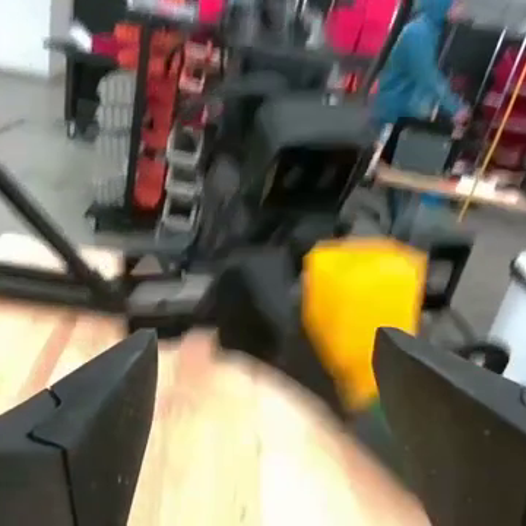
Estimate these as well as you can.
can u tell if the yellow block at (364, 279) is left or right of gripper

right

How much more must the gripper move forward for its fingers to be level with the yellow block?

82 mm

